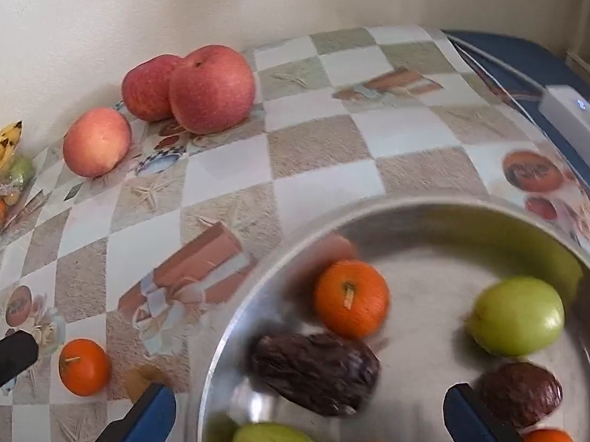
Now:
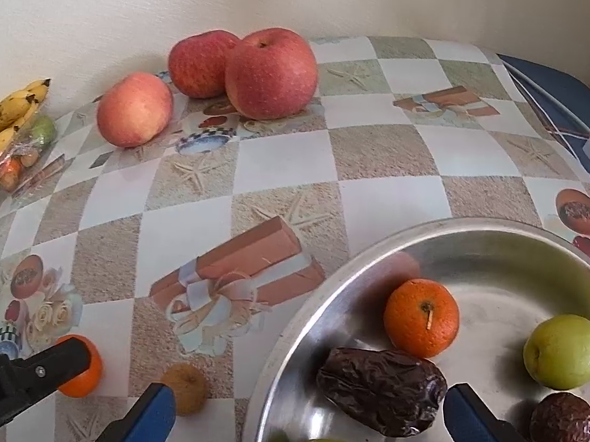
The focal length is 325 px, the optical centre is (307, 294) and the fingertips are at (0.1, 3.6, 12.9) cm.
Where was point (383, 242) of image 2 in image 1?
[301, 230]
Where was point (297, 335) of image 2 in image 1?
[226, 327]
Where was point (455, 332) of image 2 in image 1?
[384, 308]
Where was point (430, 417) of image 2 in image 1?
[360, 394]
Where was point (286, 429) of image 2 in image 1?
[230, 415]
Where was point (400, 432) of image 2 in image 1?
[333, 411]
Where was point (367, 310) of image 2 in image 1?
[299, 296]
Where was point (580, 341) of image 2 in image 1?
[532, 305]
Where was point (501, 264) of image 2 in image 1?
[441, 236]
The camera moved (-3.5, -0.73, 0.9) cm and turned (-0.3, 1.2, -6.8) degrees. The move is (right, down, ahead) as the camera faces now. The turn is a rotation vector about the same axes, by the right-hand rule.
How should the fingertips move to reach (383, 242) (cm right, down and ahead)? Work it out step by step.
Same point in image 1: (301, 230)
Lens distortion: small
Without the rotation = (301, 230) rotated by (0.3, -1.2, 6.8) degrees = (302, 228)
Parallax in x = 302 − 383 = -81 px
Pixels from centre = 302 − 307 = -5 px
Depth = (focal length × move right − pixels from centre × move ahead) / parallax = (325 × (-3.5) − (-5) × 0.9) / (-81) = (-1137.5 − (-4.5)) / (-81) = -1133 / (-81) = 14.0 cm
Right of the camera = (x − centre x) × depth / focal length = (383 − 307) × 14.0 / 325 = 3.3 cm
Down from the camera = (y − centre y) × depth / focal length = (242 − 294) × 14.0 / 325 = -2.2 cm
Offset = (right, down, depth) − fingertips = (3.3, -2.2, 14.0) − (0.1, 3.6, 12.9) = (3.2, -5.8, 1.1) cm
Would closing now pinch that exact spot? no
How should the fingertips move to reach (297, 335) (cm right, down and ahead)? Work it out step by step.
Same point in image 1: (226, 327)
Lens distortion: small
Without the rotation = (226, 327) rotated by (0.3, -1.2, 6.8) degrees = (216, 315)
Parallax in x = 216 − 297 = -81 px
Pixels from centre = 216 − 307 = -91 px
Depth = (focal length × move right − pixels from centre × move ahead) / parallax = (325 × (-3.5) − (-91) × 0.9) / (-81) = (-1137.5 − (-81.9)) / (-81) = -1055.6 / (-81) = 13.0 cm
Right of the camera = (x − centre x) × depth / focal length = (297 − 307) × 13.0 / 325 = -0.4 cm
Down from the camera = (y − centre y) × depth / focal length = (335 − 294) × 13.0 / 325 = 1.6 cm
Offset = (right, down, depth) − fingertips = (-0.4, 1.6, 13.0) − (0.1, 3.6, 12.9) = (-0.5, -2.0, 0.1) cm
Would closing now pinch that exact spot? no
